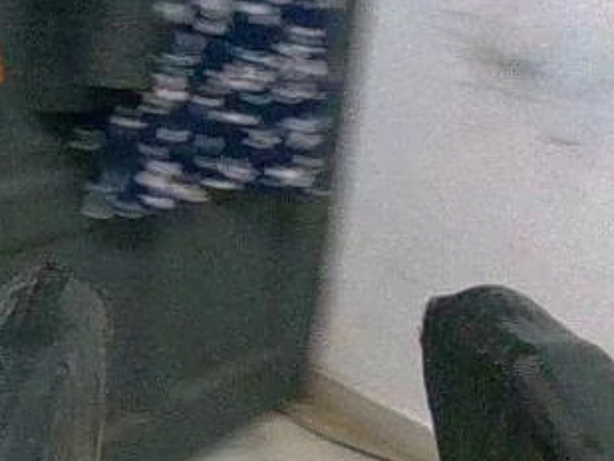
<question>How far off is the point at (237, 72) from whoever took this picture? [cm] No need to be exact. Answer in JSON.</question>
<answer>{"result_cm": 105}</answer>
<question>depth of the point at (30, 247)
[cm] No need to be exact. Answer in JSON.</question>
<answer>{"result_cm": 93}</answer>
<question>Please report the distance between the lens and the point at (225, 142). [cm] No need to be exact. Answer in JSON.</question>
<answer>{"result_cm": 107}</answer>
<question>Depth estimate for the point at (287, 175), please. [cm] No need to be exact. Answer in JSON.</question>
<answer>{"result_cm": 112}</answer>
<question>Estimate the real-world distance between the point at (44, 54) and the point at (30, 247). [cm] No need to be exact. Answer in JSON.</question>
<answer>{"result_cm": 23}</answer>
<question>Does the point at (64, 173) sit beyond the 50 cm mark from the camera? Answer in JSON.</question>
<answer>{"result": true}</answer>
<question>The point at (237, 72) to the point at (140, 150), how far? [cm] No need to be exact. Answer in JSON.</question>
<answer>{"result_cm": 18}</answer>
